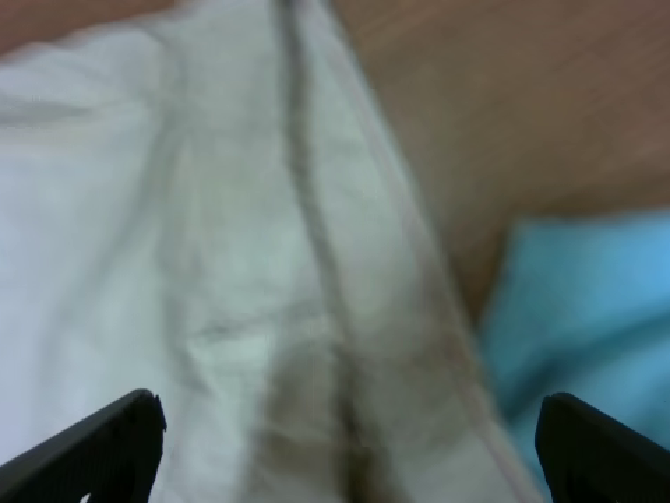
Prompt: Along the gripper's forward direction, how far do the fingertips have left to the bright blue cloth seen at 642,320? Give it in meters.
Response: 0.060 m

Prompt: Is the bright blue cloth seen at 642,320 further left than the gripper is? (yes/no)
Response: no

